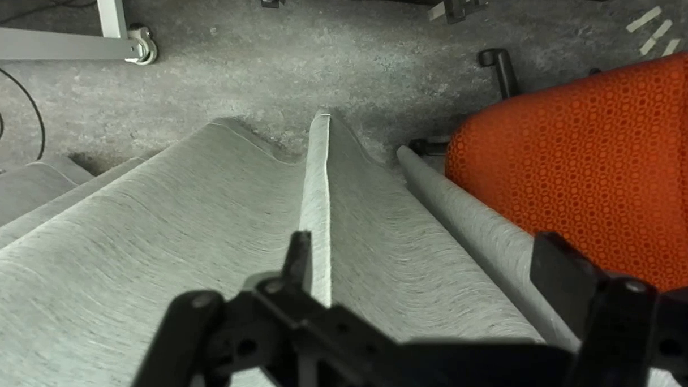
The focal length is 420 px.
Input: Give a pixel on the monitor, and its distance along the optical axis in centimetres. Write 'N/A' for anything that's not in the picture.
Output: N/A
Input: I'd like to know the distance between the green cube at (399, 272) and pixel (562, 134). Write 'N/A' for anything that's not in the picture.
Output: N/A
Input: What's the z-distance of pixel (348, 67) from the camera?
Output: 134.0 centimetres
